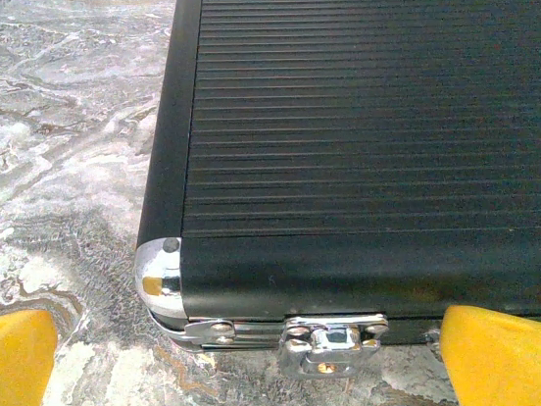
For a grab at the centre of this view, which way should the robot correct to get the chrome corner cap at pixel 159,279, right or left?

Left

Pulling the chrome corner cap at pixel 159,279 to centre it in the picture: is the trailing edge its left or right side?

Left

